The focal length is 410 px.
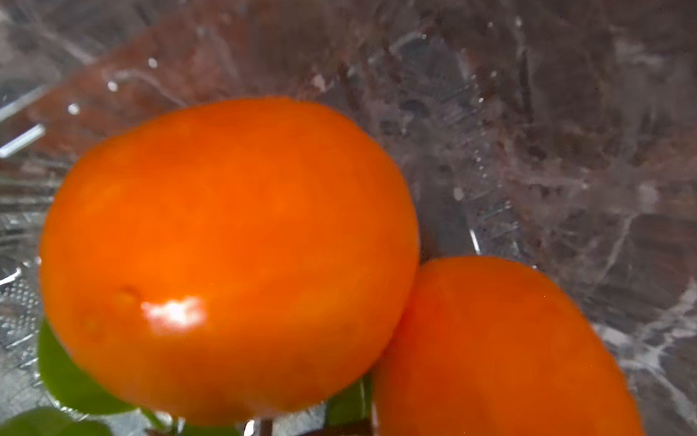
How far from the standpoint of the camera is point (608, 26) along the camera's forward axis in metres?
0.124

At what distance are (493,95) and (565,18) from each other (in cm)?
2.5

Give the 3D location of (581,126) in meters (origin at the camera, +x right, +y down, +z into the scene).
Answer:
(0.062, -0.023, 0.126)

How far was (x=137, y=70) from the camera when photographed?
0.100m

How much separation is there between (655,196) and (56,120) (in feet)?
0.544

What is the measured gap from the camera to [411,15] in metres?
0.112

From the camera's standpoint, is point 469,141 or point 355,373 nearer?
point 355,373

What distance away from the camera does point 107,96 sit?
0.099 m

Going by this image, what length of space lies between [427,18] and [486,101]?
26 millimetres

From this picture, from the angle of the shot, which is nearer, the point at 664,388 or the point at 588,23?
the point at 588,23

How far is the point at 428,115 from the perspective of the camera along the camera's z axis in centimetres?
11.7

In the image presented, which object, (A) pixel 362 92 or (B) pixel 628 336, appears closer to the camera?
(A) pixel 362 92

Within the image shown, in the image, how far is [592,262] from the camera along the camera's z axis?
133 millimetres

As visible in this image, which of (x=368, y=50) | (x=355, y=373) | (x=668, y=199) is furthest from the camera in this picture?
(x=668, y=199)

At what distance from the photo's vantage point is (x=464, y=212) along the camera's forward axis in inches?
4.82

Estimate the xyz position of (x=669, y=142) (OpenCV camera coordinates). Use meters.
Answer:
(0.089, -0.019, 0.132)

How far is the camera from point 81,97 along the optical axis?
97 millimetres

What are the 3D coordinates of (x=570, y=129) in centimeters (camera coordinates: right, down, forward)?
(6.0, -2.2, 12.6)

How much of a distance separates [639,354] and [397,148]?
9.9 centimetres

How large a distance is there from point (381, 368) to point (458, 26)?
0.083m

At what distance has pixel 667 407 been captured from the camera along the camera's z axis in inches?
5.72

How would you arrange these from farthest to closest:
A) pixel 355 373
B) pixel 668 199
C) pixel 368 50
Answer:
1. pixel 668 199
2. pixel 368 50
3. pixel 355 373

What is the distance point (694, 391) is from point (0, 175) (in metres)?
0.214
